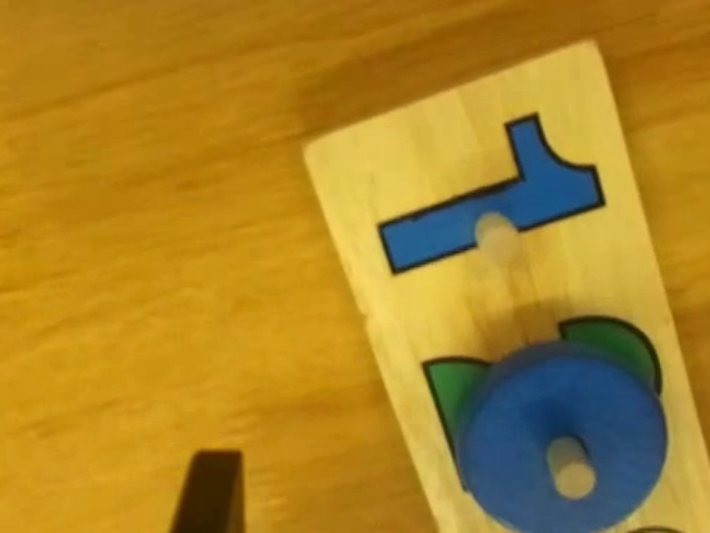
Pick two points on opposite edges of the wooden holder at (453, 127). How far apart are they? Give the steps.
True size ≈ 5.5 cm
Opposite edges: (416, 468), (689, 374)
Apparent size = √((689 − 416)² + (468 − 374)²) = 289 px
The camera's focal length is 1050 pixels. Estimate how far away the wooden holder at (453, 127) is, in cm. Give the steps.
Distance from the camera = focal length × true size / apparent size = 1050 × 5.5 / 289 = 20.0 cm
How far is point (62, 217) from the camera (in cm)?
19.6
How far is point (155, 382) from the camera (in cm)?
20.6
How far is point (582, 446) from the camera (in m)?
0.186
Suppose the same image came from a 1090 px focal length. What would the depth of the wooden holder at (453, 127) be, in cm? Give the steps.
Distance from the camera = focal length × true size / apparent size = 1090 × 5.5 / 289 = 20.7 cm
